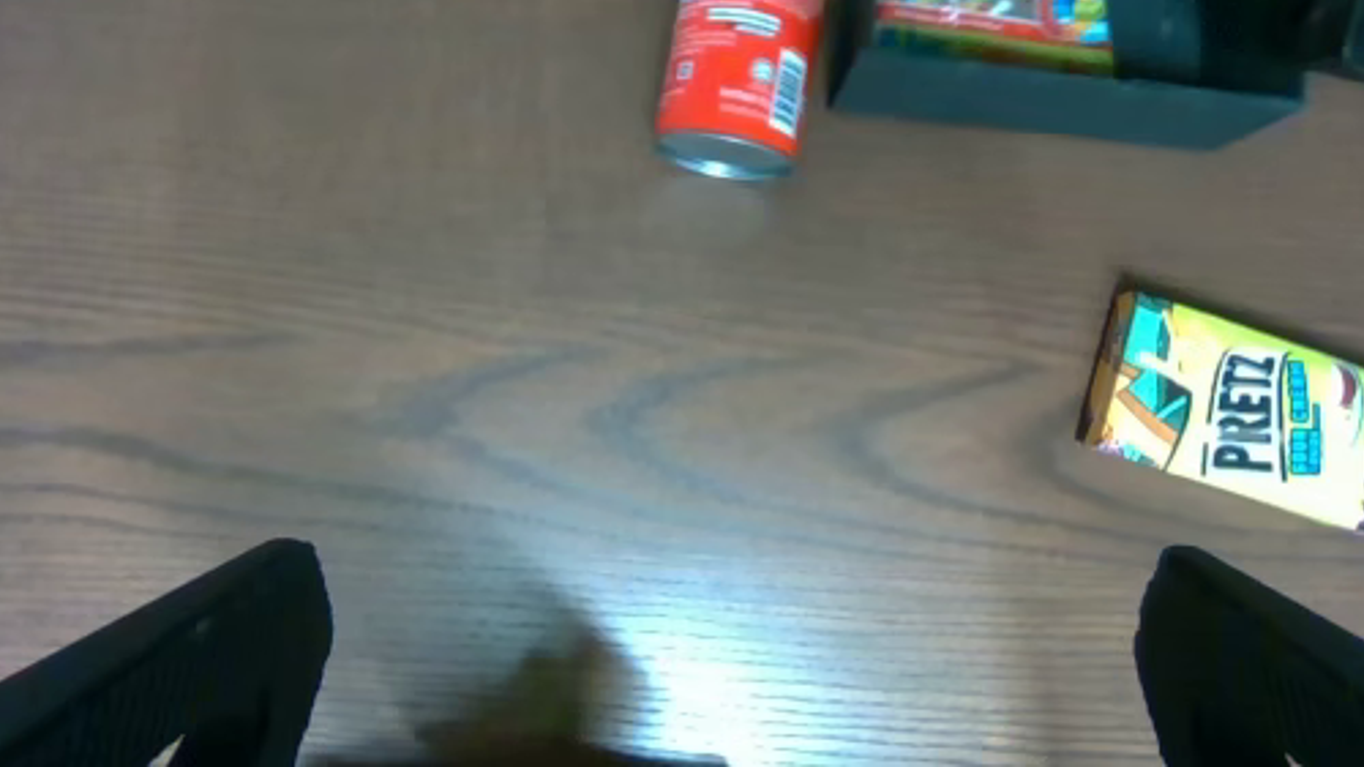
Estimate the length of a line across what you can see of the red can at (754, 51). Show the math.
Actual size ≈ 6.4 cm
Endpoints: (674, 37), (814, 62)
Size in pixels = sqrt((814 - 674)^2 + (62 - 37)^2) = 142 px
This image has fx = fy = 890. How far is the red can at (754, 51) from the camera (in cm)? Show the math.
Distance from the camera = focal length * actual size / size in pixels = 890 * 6.4 / 142 = 40.1 cm
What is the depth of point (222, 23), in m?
0.45
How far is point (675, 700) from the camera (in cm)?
41.8
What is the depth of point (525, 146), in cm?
44.8
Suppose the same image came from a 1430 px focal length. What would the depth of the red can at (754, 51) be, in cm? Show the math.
Distance from the camera = focal length * actual size / size in pixels = 1430 * 6.4 / 142 = 64.5 cm
